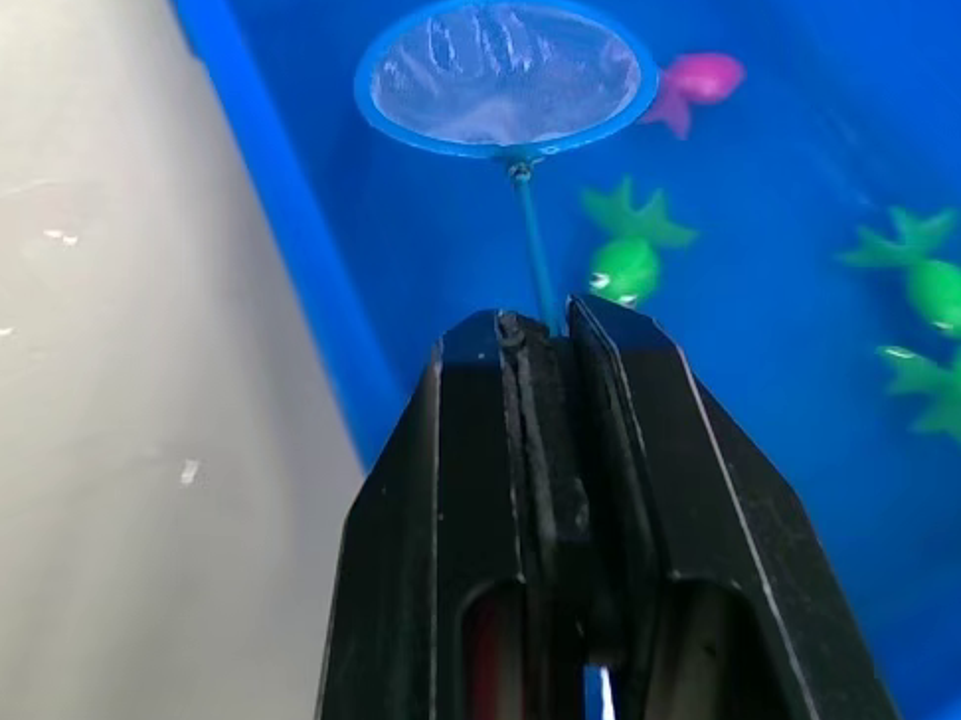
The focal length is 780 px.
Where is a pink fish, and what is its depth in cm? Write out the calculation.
Location: (702, 78)
Edges: (666, 68), (701, 103)
Apparent span = √((701 − 666)² + (103 − 68)²) = 49 px
Real span ≈ 1.5 cm
Distance from the camera = focal length × real span / apparent span = 780 × 1.5 / 49 = 23.9 cm
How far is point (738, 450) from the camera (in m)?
0.064
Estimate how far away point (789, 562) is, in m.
0.057
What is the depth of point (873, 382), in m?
0.199
